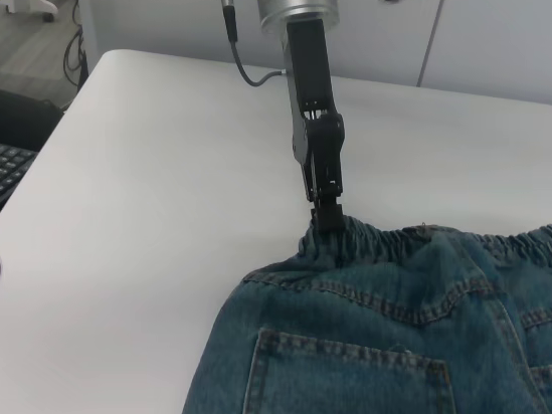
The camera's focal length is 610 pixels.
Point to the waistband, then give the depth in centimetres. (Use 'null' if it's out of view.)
column 456, row 241, 44.0 cm

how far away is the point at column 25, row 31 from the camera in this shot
269.8 cm

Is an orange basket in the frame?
No

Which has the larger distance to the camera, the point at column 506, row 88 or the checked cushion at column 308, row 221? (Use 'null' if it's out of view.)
null

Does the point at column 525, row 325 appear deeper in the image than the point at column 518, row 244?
No

